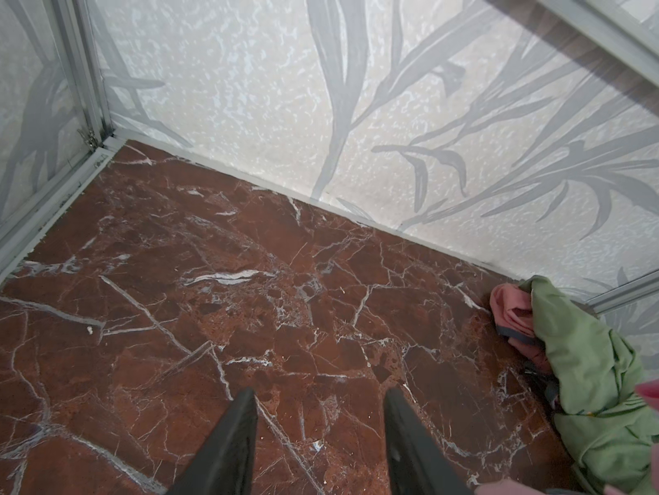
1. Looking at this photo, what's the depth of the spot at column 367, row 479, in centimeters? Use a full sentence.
The spot at column 367, row 479 has a depth from the camera of 32.5 cm.
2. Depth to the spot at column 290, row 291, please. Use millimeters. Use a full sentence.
In camera coordinates, the spot at column 290, row 291 has a depth of 418 mm.
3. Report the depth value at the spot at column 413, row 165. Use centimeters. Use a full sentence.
The distance between the lens and the spot at column 413, row 165 is 50.9 cm.
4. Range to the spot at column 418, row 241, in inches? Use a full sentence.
The estimated depth of the spot at column 418, row 241 from the camera is 24.9 in.
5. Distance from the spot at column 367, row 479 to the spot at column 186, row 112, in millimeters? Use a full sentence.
Between the spot at column 186, row 112 and the spot at column 367, row 479, the distance is 559 mm.
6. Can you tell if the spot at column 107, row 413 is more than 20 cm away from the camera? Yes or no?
yes
